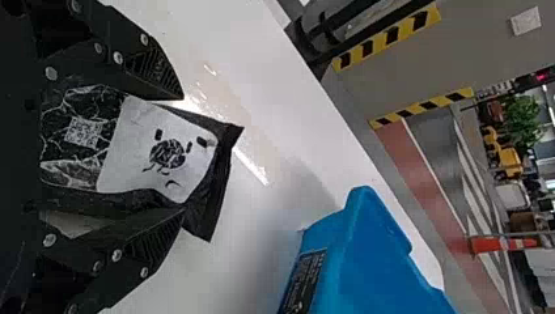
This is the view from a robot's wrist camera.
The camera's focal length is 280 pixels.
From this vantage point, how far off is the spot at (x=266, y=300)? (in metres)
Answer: 0.243 m, roughly.
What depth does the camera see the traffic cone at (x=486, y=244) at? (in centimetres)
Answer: The camera is 397.4 cm from the traffic cone at (x=486, y=244).
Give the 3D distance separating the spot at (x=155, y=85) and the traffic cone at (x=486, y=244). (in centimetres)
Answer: approx 503.9 cm
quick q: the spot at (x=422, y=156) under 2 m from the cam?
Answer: No
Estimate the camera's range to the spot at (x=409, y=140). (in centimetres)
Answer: The spot at (x=409, y=140) sits about 332.7 cm away.
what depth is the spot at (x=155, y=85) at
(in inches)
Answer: 6.0 in.
